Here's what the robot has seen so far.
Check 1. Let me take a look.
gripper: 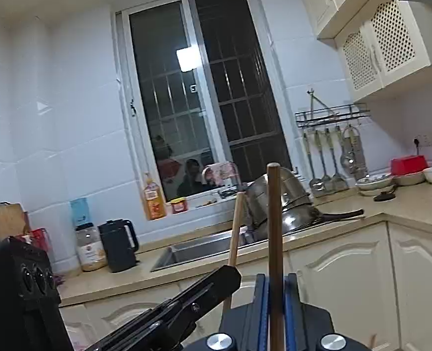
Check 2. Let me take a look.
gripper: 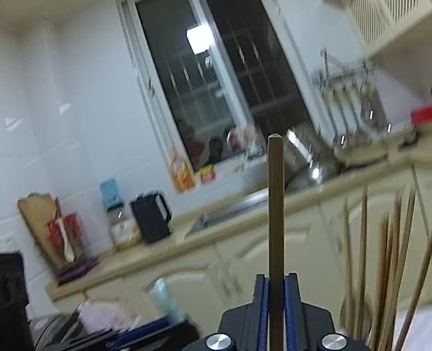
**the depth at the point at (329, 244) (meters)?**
1.11

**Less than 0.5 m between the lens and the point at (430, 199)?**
no

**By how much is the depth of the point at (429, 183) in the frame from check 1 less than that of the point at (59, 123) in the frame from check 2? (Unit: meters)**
0.24

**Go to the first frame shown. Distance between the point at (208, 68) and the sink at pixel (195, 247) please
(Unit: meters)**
1.04

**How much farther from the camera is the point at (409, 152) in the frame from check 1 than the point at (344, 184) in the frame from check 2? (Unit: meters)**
0.53

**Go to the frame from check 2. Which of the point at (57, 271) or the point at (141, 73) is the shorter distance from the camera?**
point at (57, 271)

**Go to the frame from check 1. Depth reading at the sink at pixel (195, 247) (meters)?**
1.47

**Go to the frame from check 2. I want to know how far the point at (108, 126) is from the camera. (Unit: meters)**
1.73

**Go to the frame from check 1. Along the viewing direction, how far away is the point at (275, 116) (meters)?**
1.77

